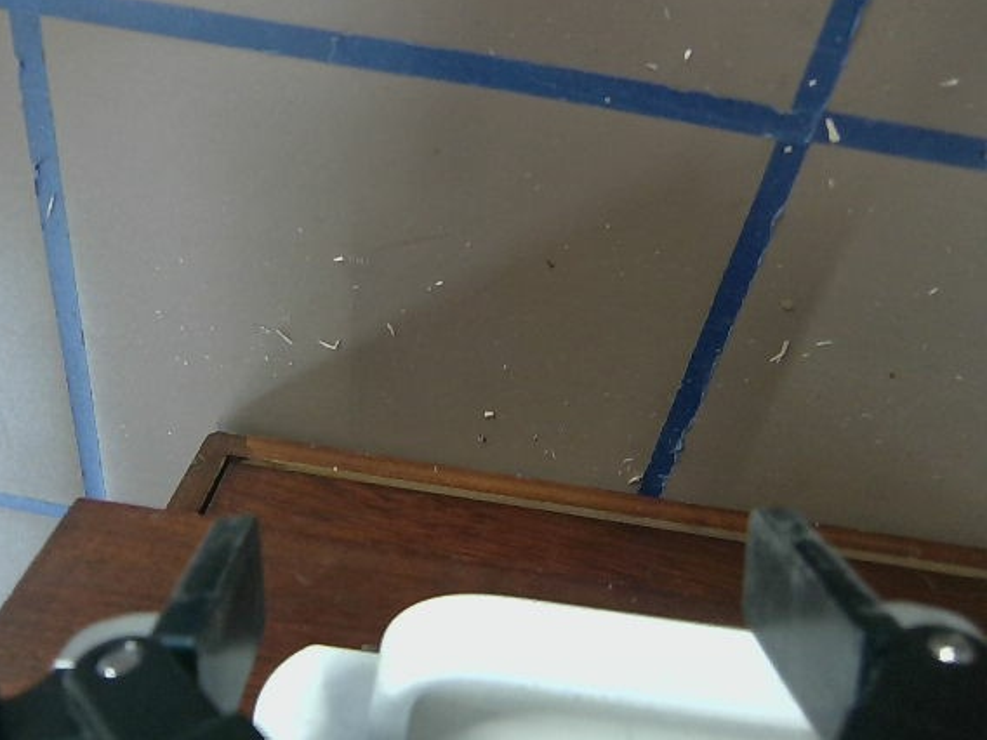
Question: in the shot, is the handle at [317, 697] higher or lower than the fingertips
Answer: lower

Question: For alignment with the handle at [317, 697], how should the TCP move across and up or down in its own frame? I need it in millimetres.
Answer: left: 42 millimetres; down: 56 millimetres

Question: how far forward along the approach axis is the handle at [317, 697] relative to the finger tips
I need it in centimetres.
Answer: 2.1 centimetres

